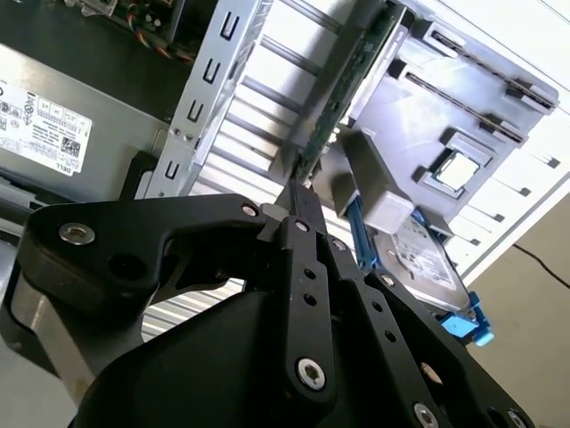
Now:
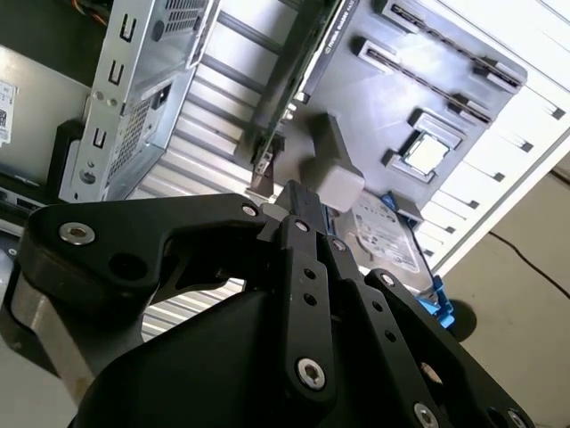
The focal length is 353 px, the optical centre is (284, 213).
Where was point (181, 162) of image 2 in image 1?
[216, 178]
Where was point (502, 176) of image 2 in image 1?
[528, 192]
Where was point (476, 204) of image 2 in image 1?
[502, 218]
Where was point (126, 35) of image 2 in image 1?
[208, 77]
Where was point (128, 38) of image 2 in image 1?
[210, 80]
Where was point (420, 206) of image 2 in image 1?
[448, 220]
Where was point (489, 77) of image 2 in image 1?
[523, 99]
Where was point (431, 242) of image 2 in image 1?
[456, 254]
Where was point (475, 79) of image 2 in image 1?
[507, 100]
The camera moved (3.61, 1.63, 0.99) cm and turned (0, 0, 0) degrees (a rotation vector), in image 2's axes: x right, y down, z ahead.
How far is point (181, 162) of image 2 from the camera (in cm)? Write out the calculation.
Same point in image 1: (216, 178)
Lens distortion: small
With the camera's turn undone = (216, 178) rotated by (0, 0, 0) degrees = (216, 178)
Parallax in x = 216 - 181 = 35 px
Pixels from centre = 216 - 284 = -68 px
Depth = (focal length * move right - pixels from centre * move ahead) / parallax = (353 * 3.61 - (-68) * 0.99) / 35 = (1274.33 - (-67.32)) / 35 = 1341.65 / 35 = 38.3 cm
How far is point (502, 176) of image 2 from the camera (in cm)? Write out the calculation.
Same point in image 1: (528, 192)
Lens distortion: small
With the camera's turn undone = (528, 192) rotated by (0, 0, 0) degrees = (528, 192)
Parallax in x = 528 - 502 = 26 px
Pixels from centre = 528 - 284 = 244 px
Depth = (focal length * move right - pixels from centre * move ahead) / parallax = (353 * 3.61 - 244 * 0.99) / 26 = (1274.33 - 241.56) / 26 = 1032.77 / 26 = 39.7 cm
